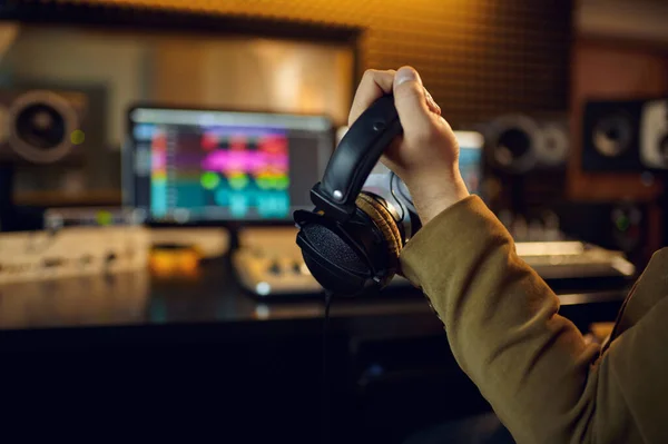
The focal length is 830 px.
the headphone headband at x=356, y=158 span across (m)	0.040
the headphone ear cup at x=336, y=253 - width (m)	0.082
the headphone at x=356, y=213 maximum length (m)	0.211
